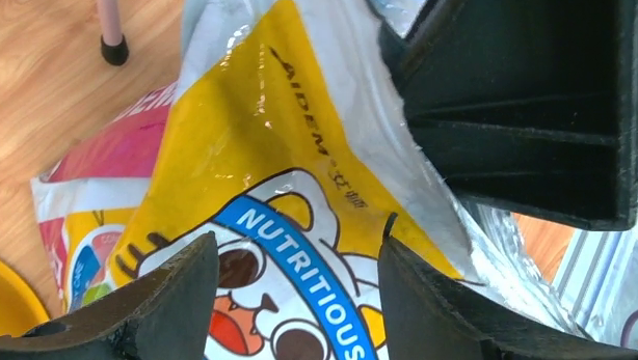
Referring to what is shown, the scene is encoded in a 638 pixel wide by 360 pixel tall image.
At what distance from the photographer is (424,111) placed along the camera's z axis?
11.9cm

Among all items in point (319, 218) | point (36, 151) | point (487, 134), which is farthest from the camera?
point (36, 151)

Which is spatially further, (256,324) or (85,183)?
(85,183)

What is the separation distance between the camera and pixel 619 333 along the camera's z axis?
52.8 cm

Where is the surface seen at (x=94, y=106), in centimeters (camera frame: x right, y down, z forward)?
(-17.2, -5.6, 33.7)

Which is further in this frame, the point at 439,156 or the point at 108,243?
the point at 108,243

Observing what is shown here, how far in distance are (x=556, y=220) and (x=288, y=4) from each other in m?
0.094

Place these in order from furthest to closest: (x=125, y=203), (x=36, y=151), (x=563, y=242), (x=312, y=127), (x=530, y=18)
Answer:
(x=563, y=242) > (x=36, y=151) > (x=125, y=203) > (x=312, y=127) > (x=530, y=18)

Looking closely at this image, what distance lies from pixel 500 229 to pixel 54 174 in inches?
9.89

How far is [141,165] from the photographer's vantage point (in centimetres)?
19.7

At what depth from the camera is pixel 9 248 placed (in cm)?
29.8

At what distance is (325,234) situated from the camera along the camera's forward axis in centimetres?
17.3

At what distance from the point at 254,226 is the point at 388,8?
12.6 centimetres

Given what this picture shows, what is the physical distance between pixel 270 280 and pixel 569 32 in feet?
0.430

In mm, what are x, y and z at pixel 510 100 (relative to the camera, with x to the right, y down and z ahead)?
(44, -18, 105)

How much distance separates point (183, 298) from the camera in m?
0.101

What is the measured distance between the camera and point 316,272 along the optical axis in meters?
0.178

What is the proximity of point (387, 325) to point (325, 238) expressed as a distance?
50 mm

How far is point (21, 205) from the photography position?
12.01 inches

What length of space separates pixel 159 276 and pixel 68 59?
0.304 metres

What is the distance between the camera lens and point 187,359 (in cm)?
10.4

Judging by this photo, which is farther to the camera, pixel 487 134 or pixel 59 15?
pixel 59 15

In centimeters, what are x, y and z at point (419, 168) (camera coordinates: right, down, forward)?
(2.9, -0.3, 13.1)
